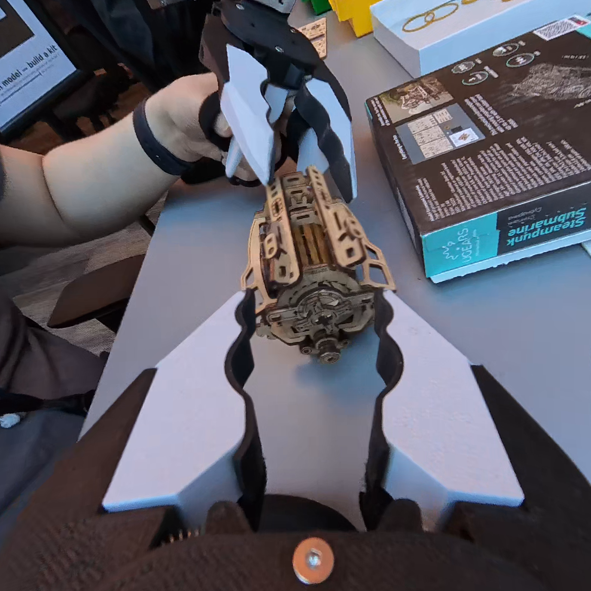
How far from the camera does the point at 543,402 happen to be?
0.491ft

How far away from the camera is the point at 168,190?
1.397 feet

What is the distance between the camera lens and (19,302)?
1.95m

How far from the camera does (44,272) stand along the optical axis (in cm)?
208.1

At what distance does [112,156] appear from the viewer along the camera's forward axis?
36.2cm

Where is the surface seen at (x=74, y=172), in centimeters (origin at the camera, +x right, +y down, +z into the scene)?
(-22.2, -12.3, 38.3)

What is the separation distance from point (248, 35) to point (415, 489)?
0.27 m

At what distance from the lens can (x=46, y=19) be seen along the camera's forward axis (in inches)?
28.38

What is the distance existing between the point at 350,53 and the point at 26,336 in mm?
511

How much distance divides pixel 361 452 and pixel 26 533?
0.14m

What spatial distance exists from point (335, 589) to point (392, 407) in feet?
0.13

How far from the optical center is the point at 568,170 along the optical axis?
0.17 metres

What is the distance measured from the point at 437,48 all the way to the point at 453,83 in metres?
0.10

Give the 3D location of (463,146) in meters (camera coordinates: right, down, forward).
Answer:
(0.108, -0.093, 0.219)

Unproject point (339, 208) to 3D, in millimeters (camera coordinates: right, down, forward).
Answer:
(22, -41, 167)

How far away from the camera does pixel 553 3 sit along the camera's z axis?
1.044 ft

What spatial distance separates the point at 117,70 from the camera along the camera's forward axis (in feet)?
7.95
